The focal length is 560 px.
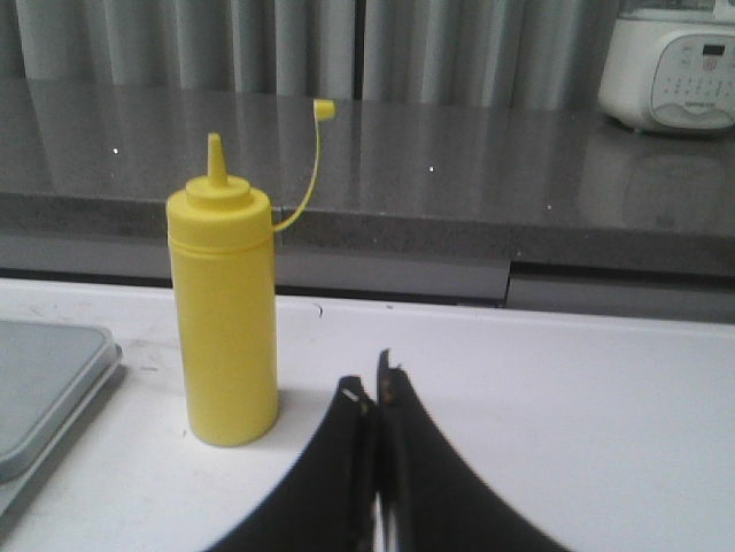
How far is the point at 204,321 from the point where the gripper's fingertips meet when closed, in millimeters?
248

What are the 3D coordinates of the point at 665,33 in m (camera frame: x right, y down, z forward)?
(0.415, -0.315, 0.786)

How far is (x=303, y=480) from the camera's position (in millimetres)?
76

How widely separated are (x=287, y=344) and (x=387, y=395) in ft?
1.338

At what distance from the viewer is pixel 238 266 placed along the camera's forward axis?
0.333 m

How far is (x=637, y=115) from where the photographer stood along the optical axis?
83.7 centimetres

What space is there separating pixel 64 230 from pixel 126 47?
0.669 m

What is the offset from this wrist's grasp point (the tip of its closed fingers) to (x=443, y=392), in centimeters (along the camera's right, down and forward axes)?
(6.0, 7.1, 33.1)

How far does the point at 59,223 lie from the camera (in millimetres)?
554

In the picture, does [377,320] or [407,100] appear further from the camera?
[407,100]

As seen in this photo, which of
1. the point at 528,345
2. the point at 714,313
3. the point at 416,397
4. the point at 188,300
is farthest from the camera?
the point at 714,313

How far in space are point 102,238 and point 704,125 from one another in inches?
31.78

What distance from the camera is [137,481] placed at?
0.357 meters

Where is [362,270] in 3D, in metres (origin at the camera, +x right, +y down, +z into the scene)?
(-0.002, 0.008, 0.572)

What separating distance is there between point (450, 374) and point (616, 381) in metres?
0.135

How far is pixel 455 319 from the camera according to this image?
1.800 feet

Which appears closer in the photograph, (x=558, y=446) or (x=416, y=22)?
(x=558, y=446)

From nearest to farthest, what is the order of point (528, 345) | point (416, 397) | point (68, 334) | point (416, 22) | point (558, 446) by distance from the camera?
point (416, 397) → point (558, 446) → point (68, 334) → point (528, 345) → point (416, 22)

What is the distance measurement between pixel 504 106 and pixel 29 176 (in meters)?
0.828

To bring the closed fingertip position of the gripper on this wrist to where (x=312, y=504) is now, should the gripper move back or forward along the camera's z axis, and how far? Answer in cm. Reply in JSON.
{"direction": "back", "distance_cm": 4.6}

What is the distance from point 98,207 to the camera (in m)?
0.543

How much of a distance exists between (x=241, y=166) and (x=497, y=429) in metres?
0.414

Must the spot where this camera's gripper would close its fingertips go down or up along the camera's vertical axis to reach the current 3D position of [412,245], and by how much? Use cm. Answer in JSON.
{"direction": "up", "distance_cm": 4.8}

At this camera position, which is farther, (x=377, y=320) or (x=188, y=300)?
(x=377, y=320)

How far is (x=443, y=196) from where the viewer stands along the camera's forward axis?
0.585 m

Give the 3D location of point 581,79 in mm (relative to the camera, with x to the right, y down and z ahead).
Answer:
(417, -350, 1093)

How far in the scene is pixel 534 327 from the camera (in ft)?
1.783
